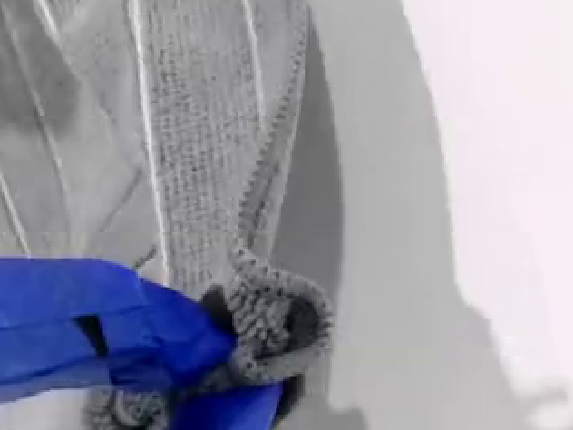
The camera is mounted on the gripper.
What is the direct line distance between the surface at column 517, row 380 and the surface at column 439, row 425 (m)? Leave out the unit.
0.024
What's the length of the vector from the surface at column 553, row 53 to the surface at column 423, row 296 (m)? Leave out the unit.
0.064
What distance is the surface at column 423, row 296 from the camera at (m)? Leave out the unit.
0.203
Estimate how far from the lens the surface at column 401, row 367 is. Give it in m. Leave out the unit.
0.205
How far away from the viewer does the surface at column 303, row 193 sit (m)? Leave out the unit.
0.213
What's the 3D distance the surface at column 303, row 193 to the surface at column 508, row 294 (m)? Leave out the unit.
0.058
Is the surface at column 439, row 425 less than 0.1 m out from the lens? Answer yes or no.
No.
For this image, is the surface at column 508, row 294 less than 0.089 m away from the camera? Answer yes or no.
No.
